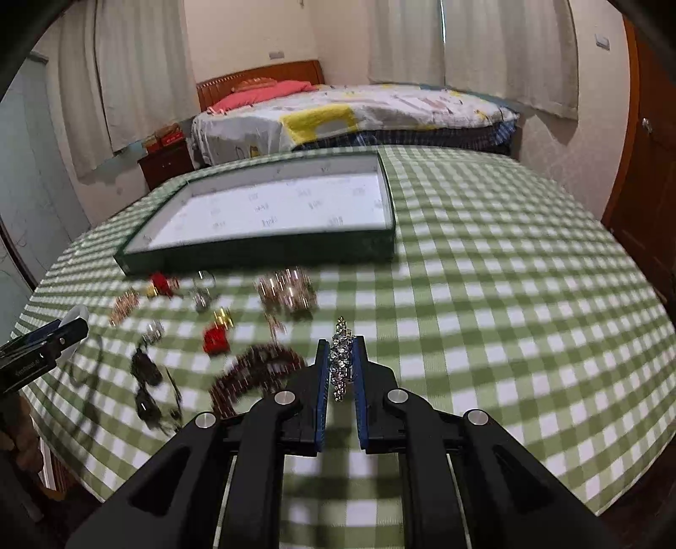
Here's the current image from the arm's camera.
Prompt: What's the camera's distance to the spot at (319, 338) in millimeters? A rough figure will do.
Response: 173

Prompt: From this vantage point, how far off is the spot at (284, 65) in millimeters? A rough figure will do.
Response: 1987

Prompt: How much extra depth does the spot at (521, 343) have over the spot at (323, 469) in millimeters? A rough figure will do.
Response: 37

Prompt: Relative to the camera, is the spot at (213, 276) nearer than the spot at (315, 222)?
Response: Yes

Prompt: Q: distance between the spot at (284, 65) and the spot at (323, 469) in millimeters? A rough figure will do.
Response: 3118

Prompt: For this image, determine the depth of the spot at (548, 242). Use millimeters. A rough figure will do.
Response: 223

